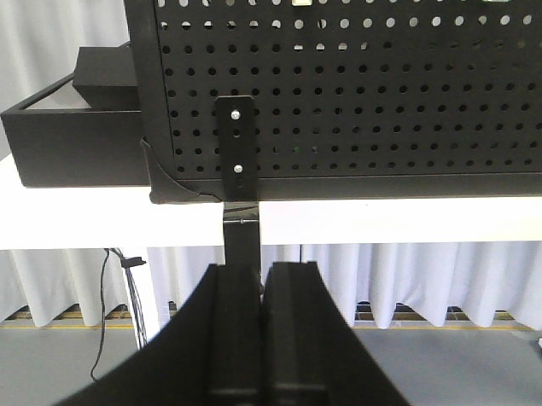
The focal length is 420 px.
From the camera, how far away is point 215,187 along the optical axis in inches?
14.27

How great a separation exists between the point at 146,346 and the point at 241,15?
0.871ft

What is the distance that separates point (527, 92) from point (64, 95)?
16.45 inches

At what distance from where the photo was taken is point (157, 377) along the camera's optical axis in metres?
0.070

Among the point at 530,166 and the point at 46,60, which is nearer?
the point at 530,166

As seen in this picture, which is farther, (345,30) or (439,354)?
(439,354)

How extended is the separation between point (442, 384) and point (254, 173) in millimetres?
1123

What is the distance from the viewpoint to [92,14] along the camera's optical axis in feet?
3.197

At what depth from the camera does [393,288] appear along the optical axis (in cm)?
130.7

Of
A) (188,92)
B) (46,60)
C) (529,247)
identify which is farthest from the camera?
(529,247)

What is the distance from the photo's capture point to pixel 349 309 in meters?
1.335

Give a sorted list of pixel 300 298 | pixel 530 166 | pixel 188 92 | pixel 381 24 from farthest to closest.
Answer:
pixel 530 166 → pixel 188 92 → pixel 381 24 → pixel 300 298

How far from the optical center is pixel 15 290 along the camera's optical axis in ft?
4.468

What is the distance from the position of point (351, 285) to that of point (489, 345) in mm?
463

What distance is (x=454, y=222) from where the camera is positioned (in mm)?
362

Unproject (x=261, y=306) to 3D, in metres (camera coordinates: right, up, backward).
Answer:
(-0.002, -0.023, -0.095)

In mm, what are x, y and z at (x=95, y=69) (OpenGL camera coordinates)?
(-154, 117, -364)

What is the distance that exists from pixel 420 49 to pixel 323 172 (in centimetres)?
11.8

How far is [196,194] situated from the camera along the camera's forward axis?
365 mm

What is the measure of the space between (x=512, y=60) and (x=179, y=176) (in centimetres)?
27.2

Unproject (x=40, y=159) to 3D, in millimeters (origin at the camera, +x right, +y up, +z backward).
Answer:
(-209, 40, -379)

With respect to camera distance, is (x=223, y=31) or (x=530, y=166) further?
(x=530, y=166)

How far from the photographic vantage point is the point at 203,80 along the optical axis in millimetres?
315
